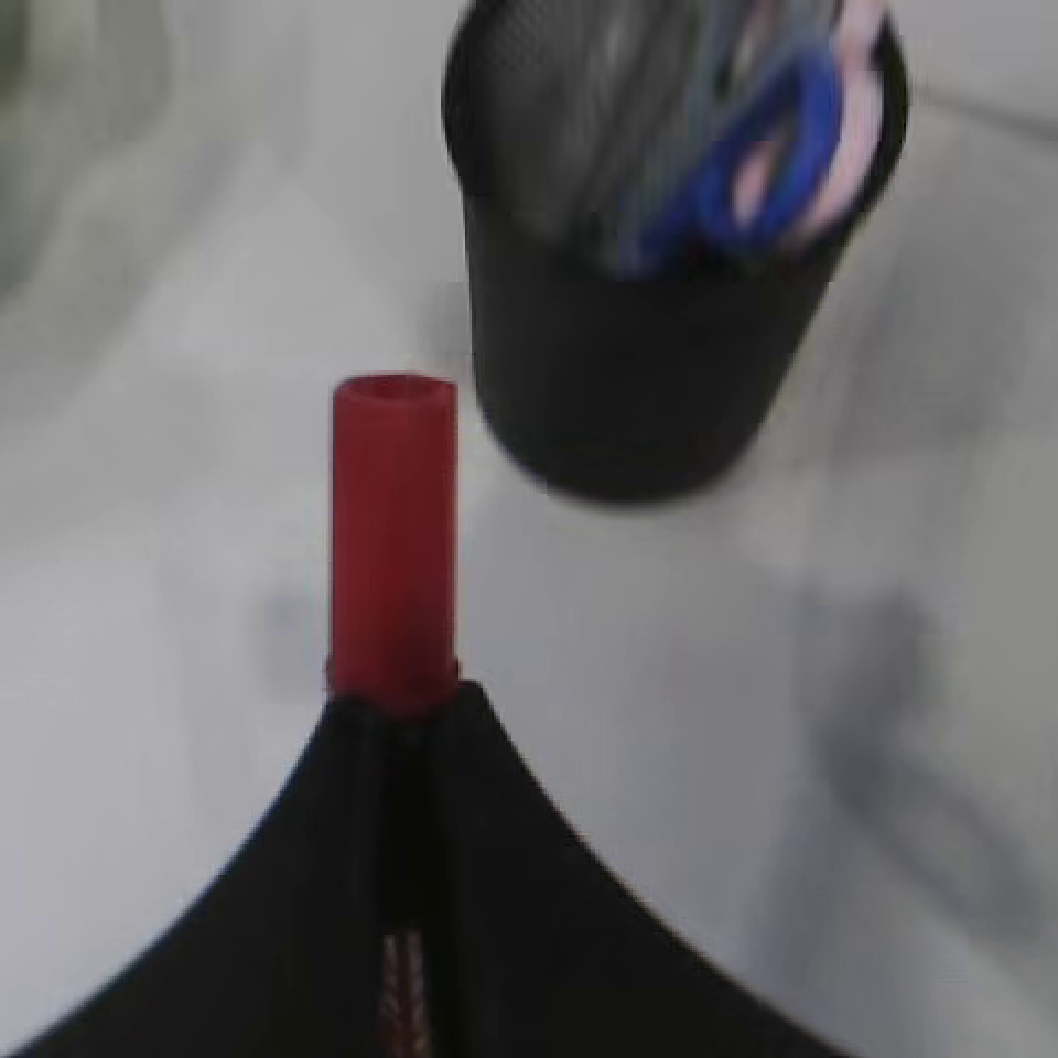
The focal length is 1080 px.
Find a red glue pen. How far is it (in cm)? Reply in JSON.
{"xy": [397, 532], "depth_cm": 9.8}
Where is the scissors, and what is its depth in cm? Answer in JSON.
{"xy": [759, 155], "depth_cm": 19.8}
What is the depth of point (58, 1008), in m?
0.252
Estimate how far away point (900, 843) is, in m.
0.247
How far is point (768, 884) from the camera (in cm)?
24.6
